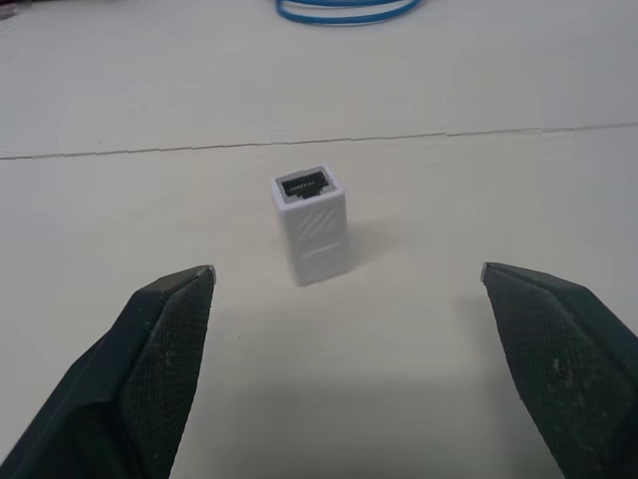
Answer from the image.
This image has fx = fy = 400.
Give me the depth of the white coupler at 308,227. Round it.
13 centimetres, roughly.
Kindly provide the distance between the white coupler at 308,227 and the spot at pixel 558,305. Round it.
Straight line: 7 centimetres.
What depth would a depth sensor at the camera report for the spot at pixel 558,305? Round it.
Depth: 7 centimetres.
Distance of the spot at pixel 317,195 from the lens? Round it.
Somewhere near 12 centimetres.
